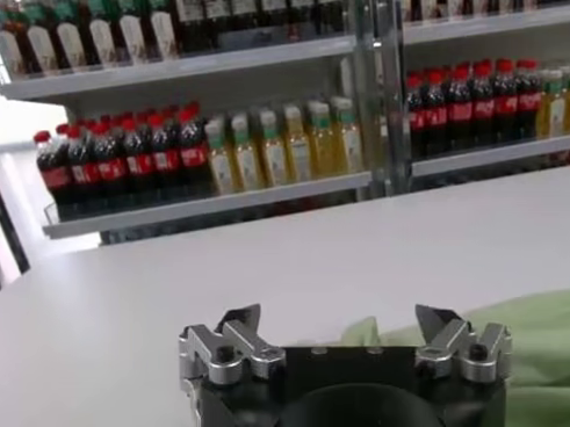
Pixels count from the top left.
Q1. Relative to the camera, is point (225,100) farther off than point (112,178)? Answer yes or no.
A1. yes

Q2. What's the distance from my viewpoint to point (80,374) in centimeters? Reply in plain English.
A2. The estimated depth of point (80,374) from the camera is 31.9cm.

Q3. Along the viewing direction, how far away is point (372,291) in centimeters? Reply in plain English.
A3. Relative to the camera, point (372,291) sits at a depth of 35.7cm.

Q4. distance camera point (520,82)
[centimeters] Reply in plain English.
A4. In this image, the depth of point (520,82) is roughly 103.9cm.

Q5. Say how far point (442,152) is from point (372,291). [centimeters] Reply in plain English.
A5. Point (442,152) and point (372,291) sit about 85.5cm from each other.

